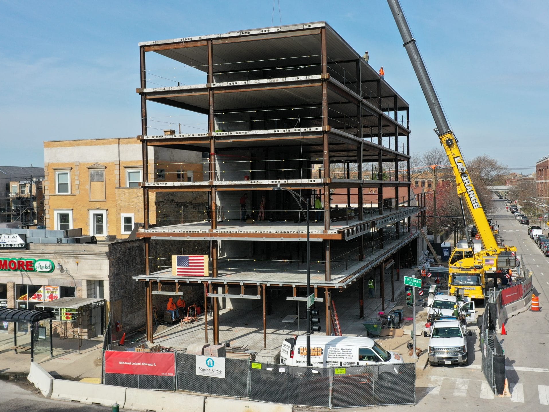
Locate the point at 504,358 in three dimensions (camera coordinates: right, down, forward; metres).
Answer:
(9.08, 6.01, 18.47)

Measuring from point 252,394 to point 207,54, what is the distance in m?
18.6

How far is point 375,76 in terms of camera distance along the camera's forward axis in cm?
3437

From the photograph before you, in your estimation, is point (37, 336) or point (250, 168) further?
point (250, 168)

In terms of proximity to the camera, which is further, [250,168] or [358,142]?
[250,168]

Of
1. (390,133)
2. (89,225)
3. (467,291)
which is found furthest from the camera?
(390,133)

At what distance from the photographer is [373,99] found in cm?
4357

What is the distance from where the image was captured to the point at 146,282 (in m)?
26.6

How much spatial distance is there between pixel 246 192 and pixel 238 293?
23.3ft

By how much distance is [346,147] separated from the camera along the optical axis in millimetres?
42078

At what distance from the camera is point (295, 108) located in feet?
93.5

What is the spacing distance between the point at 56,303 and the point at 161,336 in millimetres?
5654

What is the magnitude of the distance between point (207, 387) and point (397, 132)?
105 ft

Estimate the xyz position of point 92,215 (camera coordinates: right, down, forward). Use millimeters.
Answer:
(-13783, 742, 37164)

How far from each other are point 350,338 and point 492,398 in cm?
549

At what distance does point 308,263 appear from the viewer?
18942mm

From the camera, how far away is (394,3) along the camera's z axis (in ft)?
116

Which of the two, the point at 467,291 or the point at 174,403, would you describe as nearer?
the point at 174,403

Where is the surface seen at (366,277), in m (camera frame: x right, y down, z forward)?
(7.55, 5.88, 39.08)

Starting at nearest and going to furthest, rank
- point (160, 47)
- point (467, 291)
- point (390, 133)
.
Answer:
point (160, 47) < point (467, 291) < point (390, 133)

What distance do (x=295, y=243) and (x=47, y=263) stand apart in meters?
19.3

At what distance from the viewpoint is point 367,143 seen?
31.5m

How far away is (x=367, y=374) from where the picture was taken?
54.7 feet
